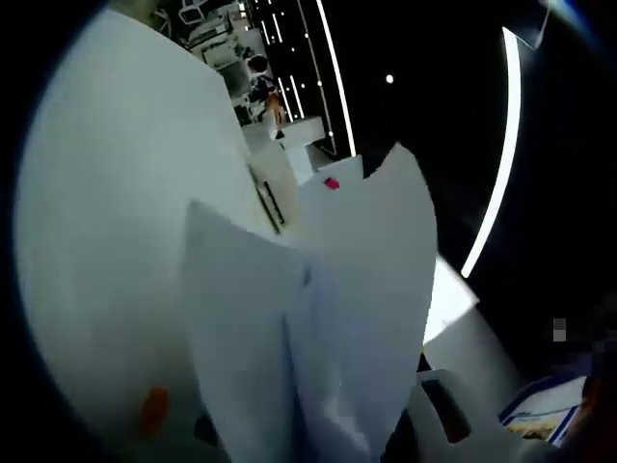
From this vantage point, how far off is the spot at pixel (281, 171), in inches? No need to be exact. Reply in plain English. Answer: From where the picture was taken, the spot at pixel (281, 171) is about 29 inches away.
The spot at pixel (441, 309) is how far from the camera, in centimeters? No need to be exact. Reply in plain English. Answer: The depth of the spot at pixel (441, 309) is 237 centimeters.
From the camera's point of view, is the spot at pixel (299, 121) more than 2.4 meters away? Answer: Yep.
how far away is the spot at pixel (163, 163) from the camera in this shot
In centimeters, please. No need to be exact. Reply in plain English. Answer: The spot at pixel (163, 163) sits 14 centimeters from the camera.
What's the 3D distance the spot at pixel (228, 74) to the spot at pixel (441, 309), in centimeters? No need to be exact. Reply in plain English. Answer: The spot at pixel (441, 309) lies at a distance from the spot at pixel (228, 74) of about 385 centimeters.
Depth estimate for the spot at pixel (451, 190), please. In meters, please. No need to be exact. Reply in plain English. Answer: The z-distance from the camera to the spot at pixel (451, 190) is 2.40 meters.
